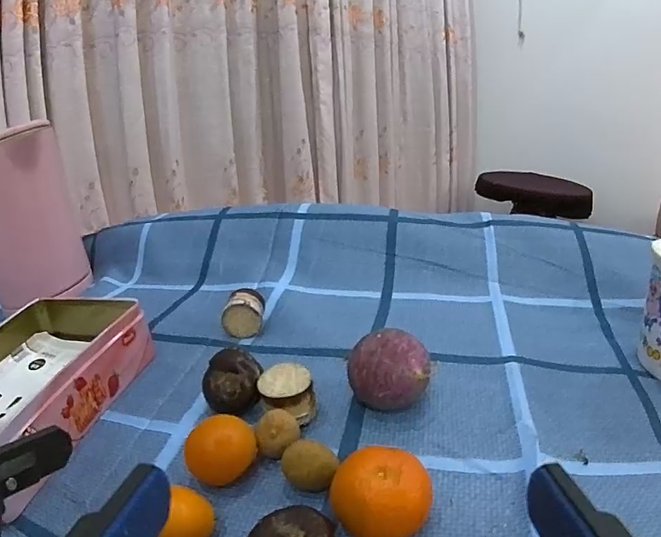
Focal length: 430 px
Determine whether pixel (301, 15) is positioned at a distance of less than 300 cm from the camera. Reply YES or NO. YES
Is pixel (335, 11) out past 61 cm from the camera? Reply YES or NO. YES
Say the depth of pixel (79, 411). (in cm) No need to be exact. about 24 cm
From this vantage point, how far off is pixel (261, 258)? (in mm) about 475 mm
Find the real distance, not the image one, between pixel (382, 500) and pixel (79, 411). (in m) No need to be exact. about 0.21 m
